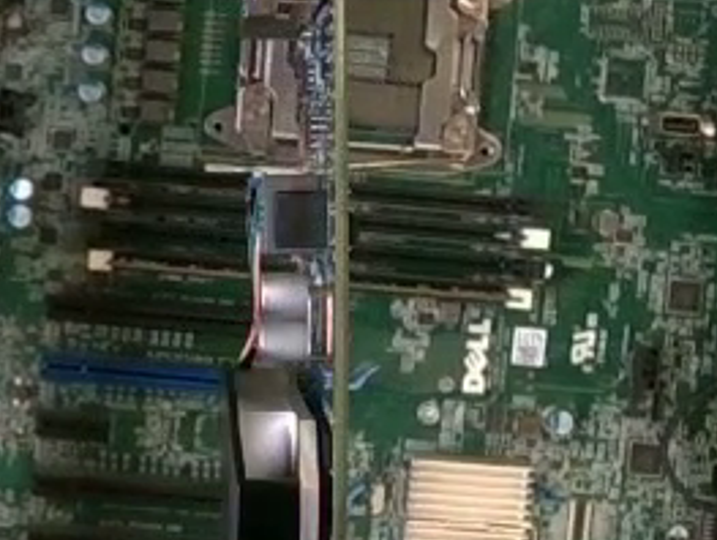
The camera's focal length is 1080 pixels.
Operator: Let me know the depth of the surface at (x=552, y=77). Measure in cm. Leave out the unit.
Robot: 38.3
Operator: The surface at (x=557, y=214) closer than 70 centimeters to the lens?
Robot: yes
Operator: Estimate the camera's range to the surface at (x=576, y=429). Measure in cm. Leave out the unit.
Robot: 39.2
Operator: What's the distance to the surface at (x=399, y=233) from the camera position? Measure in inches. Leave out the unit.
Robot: 14.8
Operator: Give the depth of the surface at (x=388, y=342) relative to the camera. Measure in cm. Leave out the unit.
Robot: 38.0
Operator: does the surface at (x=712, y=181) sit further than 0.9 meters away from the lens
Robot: no
